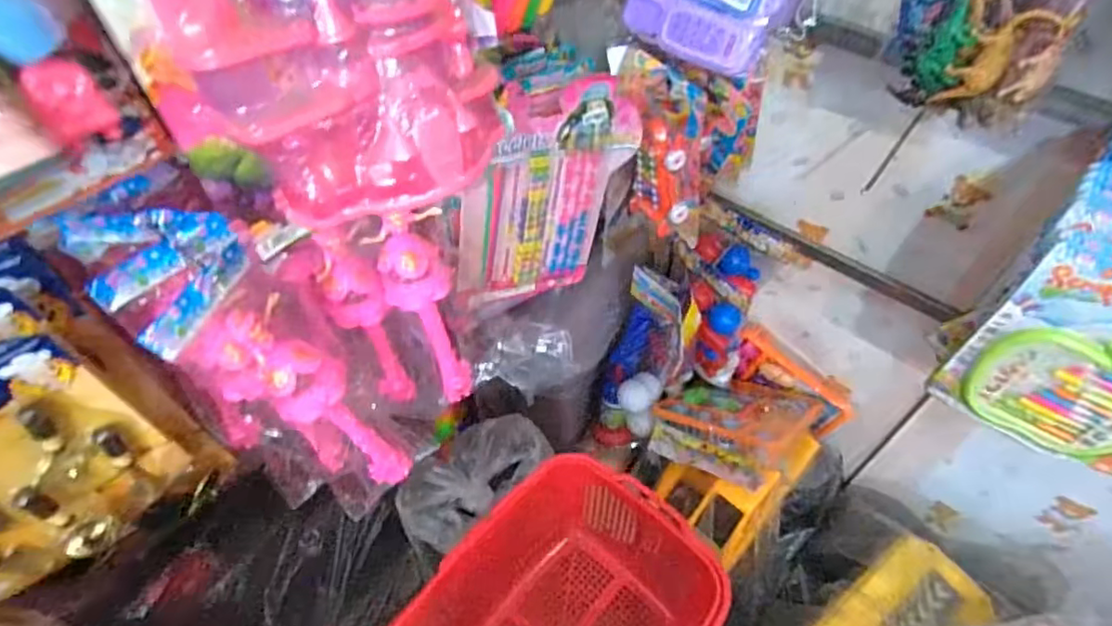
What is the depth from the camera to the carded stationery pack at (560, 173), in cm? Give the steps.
Edges: (590, 74), (496, 300)
Physical size parallel to the image plane: about 34.1 cm
Apparent size = sqrt((590 - 496)^2 + (300 - 74)^2) = 245 px
Focal length: about 600 px
Distance = focal length * physical size / apparent size = 600 * 34.1 / 245 = 83.5 cm
